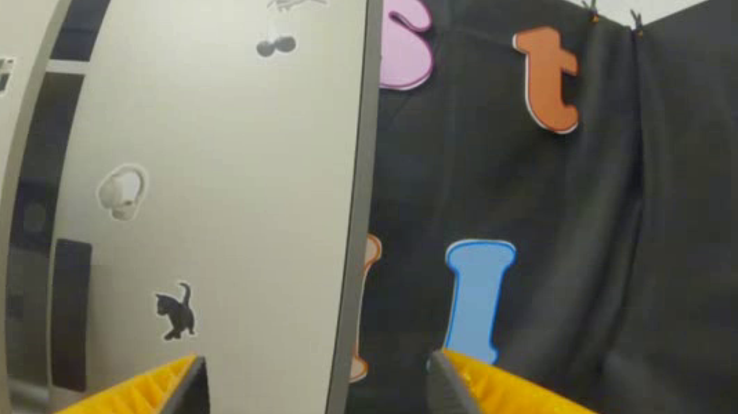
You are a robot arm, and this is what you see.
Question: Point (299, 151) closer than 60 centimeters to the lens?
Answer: yes

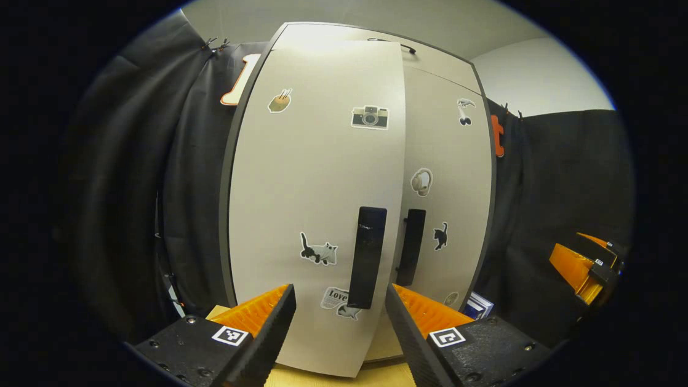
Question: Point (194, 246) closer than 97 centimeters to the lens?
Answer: yes

